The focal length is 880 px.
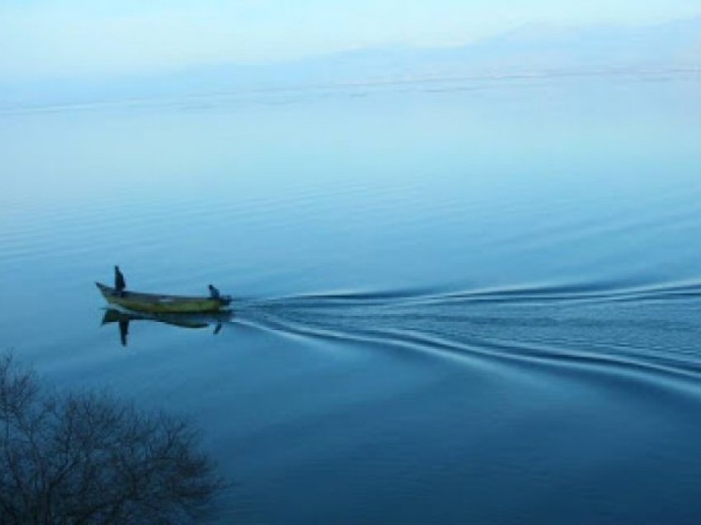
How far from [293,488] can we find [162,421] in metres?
6.72

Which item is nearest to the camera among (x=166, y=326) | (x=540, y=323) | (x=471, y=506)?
(x=471, y=506)

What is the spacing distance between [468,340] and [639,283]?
1245cm

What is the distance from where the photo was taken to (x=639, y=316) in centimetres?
4181

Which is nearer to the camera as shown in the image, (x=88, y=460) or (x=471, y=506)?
(x=88, y=460)

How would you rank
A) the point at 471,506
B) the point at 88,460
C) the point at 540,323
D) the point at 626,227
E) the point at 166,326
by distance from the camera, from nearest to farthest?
the point at 88,460 < the point at 471,506 < the point at 540,323 < the point at 166,326 < the point at 626,227

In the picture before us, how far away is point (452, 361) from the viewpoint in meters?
40.1

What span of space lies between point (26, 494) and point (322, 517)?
10033 millimetres

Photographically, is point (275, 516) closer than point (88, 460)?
No

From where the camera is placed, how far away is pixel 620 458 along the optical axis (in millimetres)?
32438

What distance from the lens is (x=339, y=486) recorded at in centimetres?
3173

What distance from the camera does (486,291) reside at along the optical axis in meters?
48.4

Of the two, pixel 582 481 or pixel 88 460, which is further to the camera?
pixel 582 481

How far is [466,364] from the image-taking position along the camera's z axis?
3978cm

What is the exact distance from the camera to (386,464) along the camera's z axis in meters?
33.2

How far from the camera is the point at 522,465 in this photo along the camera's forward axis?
1272 inches

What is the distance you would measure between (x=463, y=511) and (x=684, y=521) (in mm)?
7065

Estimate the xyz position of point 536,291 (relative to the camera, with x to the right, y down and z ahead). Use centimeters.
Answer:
(1010, 159, 4784)

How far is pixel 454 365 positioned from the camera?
39906mm

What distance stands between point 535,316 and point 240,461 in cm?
1730

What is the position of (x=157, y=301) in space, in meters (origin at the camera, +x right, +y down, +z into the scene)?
(-11.09, 2.25, 50.53)

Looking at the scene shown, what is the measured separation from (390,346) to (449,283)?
10382 mm

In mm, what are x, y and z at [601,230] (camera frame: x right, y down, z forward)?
(17828, -2254, 62531)
